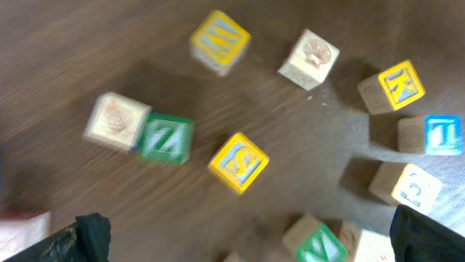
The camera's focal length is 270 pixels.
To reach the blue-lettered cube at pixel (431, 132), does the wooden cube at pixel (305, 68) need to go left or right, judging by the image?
right
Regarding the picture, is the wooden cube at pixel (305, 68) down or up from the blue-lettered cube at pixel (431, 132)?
up
